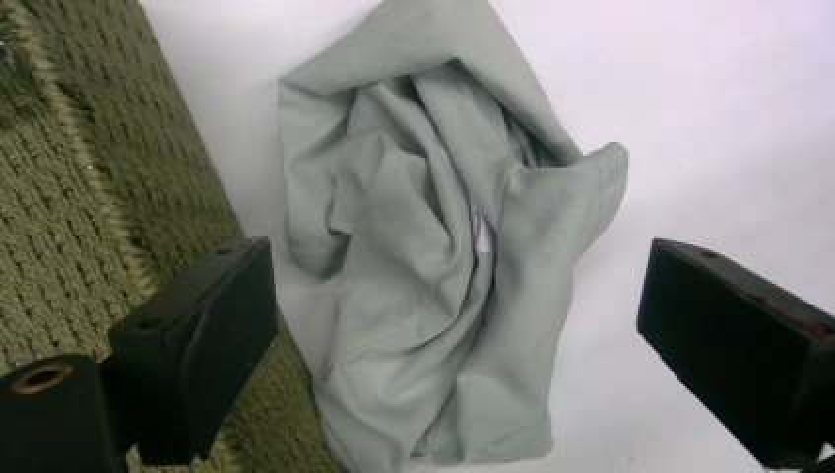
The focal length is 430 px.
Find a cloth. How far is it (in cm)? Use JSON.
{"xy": [453, 202], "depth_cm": 18.6}
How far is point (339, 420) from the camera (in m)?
0.213
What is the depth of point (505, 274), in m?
0.190
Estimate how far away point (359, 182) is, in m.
0.207
